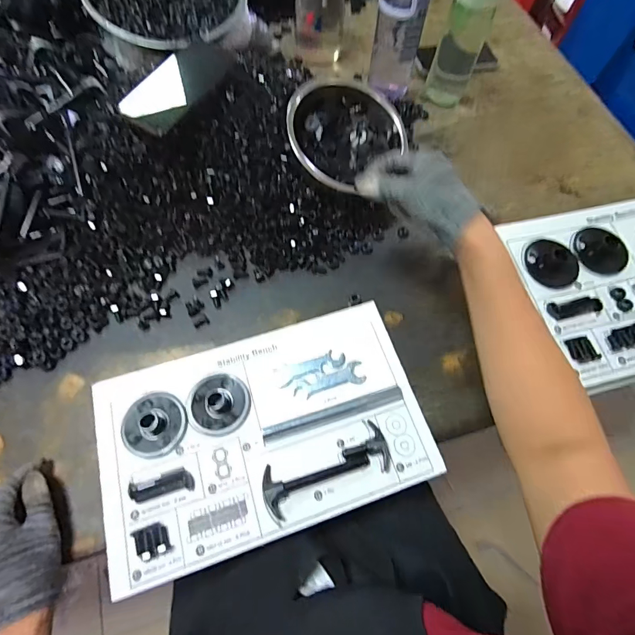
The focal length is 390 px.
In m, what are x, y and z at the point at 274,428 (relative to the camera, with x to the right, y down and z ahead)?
(-0.051, 0.131, 0.472)

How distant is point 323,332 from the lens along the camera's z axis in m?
0.53

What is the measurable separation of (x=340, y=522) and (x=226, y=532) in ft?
0.46

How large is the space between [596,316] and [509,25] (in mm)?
715

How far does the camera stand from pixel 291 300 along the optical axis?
0.55m

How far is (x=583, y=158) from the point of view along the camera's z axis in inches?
26.32

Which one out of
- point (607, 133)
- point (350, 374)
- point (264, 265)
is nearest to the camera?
point (350, 374)

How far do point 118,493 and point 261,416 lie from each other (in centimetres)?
17.1

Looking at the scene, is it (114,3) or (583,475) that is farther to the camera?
(114,3)

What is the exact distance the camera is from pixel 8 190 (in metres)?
0.50

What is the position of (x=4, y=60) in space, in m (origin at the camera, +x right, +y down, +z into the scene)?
(-0.452, -0.372, 0.551)

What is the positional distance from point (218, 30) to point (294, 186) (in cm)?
32.0

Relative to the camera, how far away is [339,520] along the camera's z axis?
489 millimetres

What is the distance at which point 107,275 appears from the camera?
21.06 inches

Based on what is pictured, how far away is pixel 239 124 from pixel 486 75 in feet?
1.69

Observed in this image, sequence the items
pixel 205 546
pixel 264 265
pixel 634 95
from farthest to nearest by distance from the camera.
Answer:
pixel 634 95 > pixel 264 265 > pixel 205 546

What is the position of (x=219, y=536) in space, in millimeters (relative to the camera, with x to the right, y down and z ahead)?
(-104, 232, 430)

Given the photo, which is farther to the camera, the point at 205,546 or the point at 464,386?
the point at 464,386

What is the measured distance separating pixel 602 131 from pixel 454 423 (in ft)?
2.06

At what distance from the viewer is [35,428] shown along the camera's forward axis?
0.48 m

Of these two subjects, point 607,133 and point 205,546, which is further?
point 607,133

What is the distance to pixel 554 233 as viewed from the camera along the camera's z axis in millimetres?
539

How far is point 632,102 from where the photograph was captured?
1.45 metres
